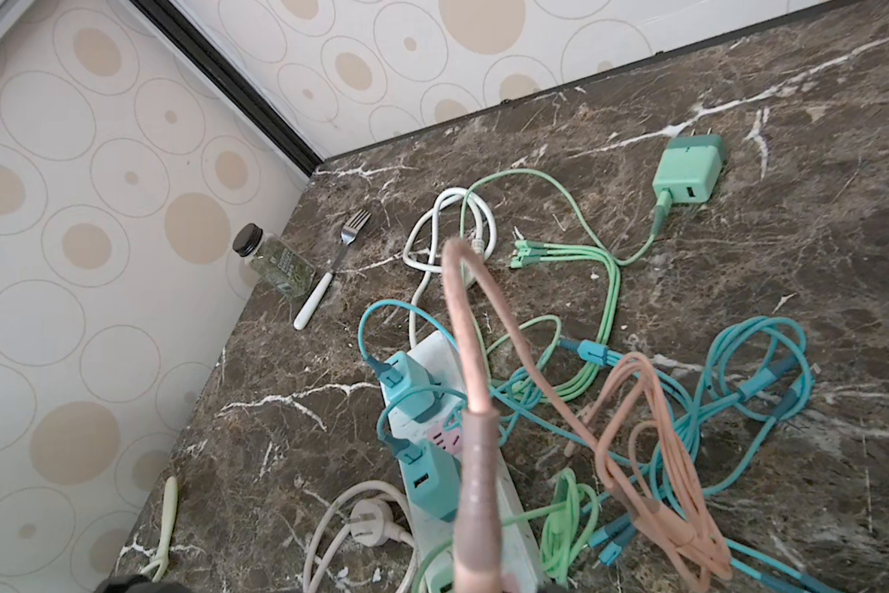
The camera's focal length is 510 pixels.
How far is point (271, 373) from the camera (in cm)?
66.2
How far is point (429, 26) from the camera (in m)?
0.627
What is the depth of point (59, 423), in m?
0.672
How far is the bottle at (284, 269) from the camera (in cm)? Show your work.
True size ≈ 11.4 cm
Edges: (240, 232), (309, 290)
Size in pixels = √((309 - 240)² + (290 - 232)²) = 90 px
Distance from the camera = focal length · true size / size in pixels = 510 · 11.4 / 90 = 64.6 cm
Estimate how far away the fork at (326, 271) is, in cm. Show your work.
True size ≈ 17.9 cm
Edges: (294, 328), (363, 209)
Size in pixels = √((363 - 294)² + (328 - 209)²) = 138 px
Distance from the camera = focal length · true size / size in pixels = 510 · 17.9 / 138 = 66.2 cm
